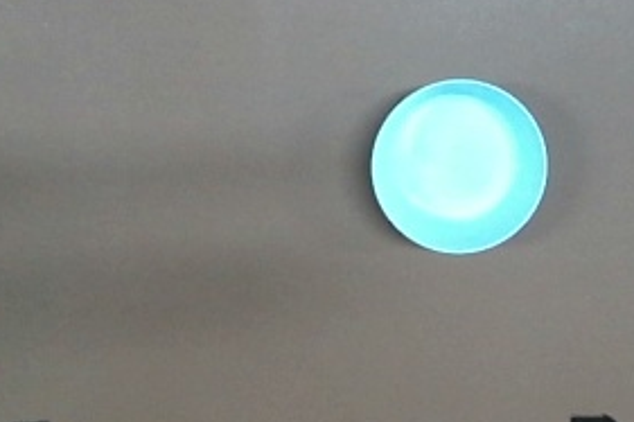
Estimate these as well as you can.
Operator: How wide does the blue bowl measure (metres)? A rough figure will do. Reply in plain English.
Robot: Edge to edge, the blue bowl spans 0.12 meters.
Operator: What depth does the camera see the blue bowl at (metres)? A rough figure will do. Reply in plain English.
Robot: The distance between the lens and the blue bowl is 0.63 meters.
